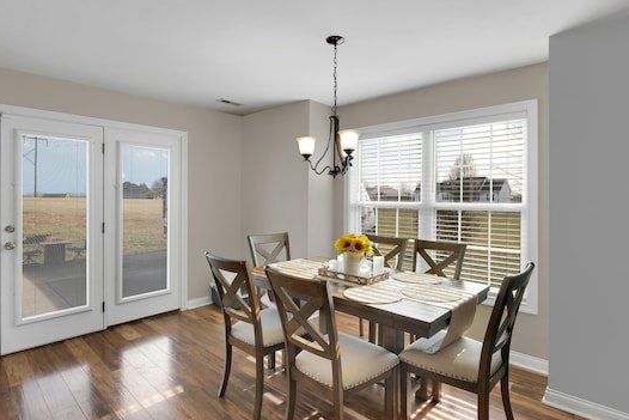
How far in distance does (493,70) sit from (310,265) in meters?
2.33

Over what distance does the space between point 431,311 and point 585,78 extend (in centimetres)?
185

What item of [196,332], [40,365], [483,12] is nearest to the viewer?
[483,12]

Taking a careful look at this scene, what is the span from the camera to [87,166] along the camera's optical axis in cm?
367

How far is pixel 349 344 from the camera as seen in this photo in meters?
2.22

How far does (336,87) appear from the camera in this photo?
3.55 m

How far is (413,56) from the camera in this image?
2.79 metres

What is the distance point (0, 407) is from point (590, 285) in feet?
13.0

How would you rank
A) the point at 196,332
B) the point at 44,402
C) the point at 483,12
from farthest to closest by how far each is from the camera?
the point at 196,332
the point at 44,402
the point at 483,12

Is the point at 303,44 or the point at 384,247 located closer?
the point at 303,44

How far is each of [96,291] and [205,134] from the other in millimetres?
2162

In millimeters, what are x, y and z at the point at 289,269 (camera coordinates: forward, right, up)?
(2895, -194, -478)

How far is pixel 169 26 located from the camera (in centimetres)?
234

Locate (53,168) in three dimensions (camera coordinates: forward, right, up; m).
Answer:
(3.45, -2.51, 0.41)

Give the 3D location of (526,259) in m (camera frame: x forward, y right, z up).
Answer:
(3.02, 1.81, -0.41)

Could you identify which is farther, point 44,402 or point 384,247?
point 384,247

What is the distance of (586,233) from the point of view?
231 centimetres

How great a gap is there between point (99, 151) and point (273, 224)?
2046mm

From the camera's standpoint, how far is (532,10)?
2.06m

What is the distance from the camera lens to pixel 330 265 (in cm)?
278

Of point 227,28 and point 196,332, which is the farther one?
point 196,332

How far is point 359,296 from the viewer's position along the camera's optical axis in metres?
2.20

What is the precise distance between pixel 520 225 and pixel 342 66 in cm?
207
